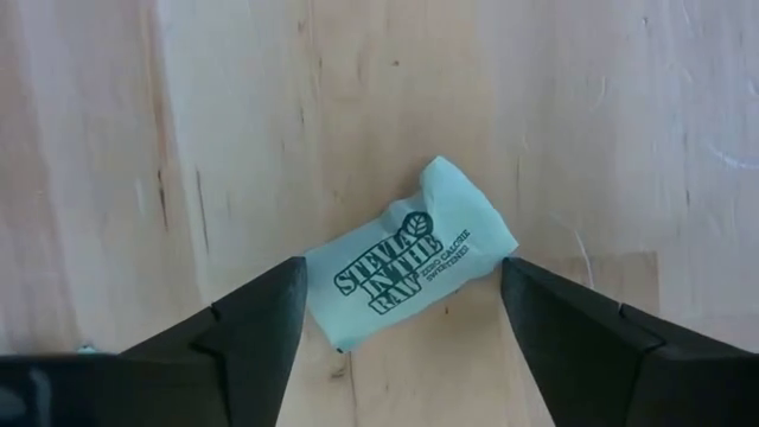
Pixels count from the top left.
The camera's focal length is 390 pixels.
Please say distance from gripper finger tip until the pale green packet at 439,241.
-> 1.6 centimetres
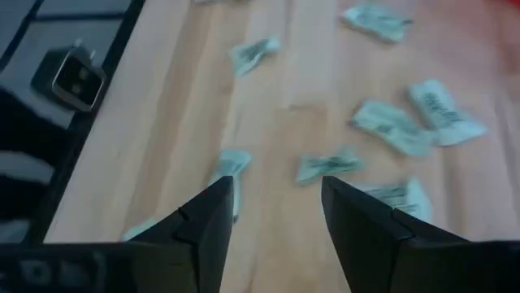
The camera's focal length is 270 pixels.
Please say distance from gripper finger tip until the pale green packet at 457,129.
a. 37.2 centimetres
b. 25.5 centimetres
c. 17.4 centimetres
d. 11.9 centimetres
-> c. 17.4 centimetres
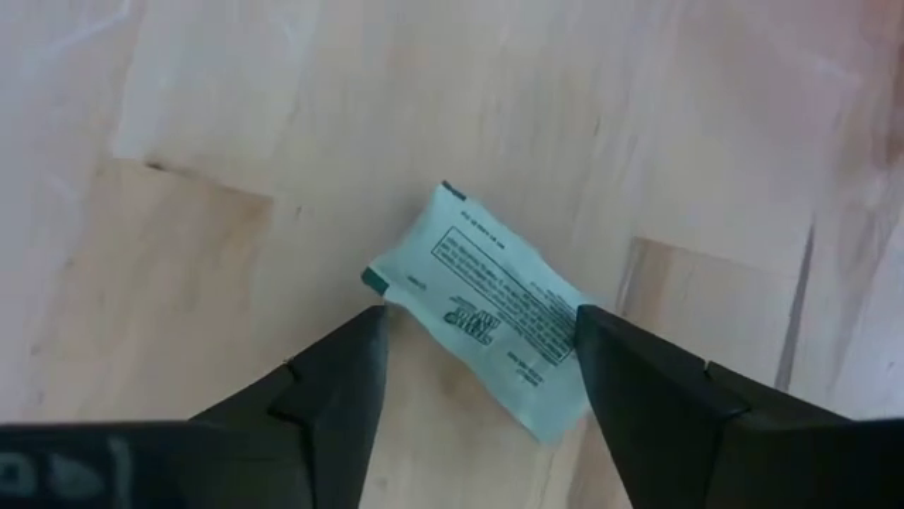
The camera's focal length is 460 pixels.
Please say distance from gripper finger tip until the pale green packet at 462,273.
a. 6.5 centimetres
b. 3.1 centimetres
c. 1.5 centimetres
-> c. 1.5 centimetres
